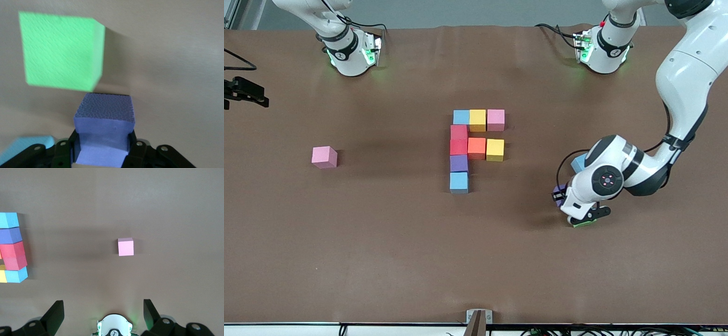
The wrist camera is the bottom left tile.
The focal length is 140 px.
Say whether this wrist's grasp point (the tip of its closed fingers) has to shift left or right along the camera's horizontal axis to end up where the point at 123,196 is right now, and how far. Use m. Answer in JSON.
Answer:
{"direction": "right", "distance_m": 0.053}

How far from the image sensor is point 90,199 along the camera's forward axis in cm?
54.6

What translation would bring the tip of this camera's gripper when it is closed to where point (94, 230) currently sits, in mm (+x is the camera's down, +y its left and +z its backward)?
(-154, 71, -422)

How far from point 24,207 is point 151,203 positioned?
529mm

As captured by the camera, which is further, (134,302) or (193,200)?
(134,302)

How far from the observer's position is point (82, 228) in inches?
23.01

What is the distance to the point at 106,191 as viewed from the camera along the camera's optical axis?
53.4cm

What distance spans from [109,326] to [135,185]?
2.128 ft

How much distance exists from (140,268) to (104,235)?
226 millimetres

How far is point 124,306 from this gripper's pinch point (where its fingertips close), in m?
0.59

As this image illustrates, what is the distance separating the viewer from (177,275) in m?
0.64

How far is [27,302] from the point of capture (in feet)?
2.38

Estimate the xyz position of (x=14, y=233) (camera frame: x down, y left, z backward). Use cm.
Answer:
(-8.0, 41.2, -56.4)

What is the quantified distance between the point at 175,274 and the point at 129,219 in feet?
1.11

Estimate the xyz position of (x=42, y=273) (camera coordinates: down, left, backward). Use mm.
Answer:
(103, 344, -662)

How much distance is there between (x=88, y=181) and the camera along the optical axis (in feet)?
1.72

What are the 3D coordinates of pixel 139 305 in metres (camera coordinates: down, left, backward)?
(0.271, -0.139, -0.697)

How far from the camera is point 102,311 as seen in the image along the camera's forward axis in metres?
0.72

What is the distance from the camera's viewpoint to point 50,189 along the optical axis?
0.54 metres

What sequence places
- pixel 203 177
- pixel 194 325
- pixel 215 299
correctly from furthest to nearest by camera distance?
pixel 215 299 > pixel 203 177 > pixel 194 325

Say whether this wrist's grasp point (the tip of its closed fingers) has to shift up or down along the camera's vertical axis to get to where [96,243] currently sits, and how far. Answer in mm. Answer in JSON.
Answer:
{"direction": "up", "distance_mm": 99}

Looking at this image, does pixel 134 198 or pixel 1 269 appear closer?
pixel 134 198

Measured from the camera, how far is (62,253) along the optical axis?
0.62 m

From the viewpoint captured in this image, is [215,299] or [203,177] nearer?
[203,177]

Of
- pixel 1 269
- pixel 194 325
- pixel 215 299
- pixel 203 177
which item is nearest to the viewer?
pixel 194 325

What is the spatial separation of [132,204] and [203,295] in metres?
0.57

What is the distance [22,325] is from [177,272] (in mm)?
898
